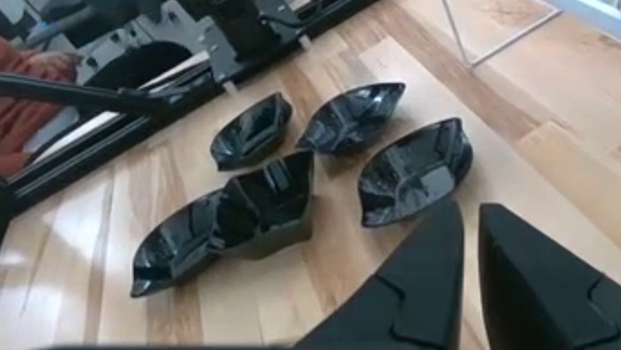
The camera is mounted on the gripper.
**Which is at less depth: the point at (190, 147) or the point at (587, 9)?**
The point at (587, 9).

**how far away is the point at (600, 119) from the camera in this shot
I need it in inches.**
About 15.0 in.

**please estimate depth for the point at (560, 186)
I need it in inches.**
About 14.0 in.

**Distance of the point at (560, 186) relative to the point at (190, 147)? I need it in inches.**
About 17.3 in.

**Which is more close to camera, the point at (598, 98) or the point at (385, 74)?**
The point at (598, 98).

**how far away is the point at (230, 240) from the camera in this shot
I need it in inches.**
About 18.7 in.

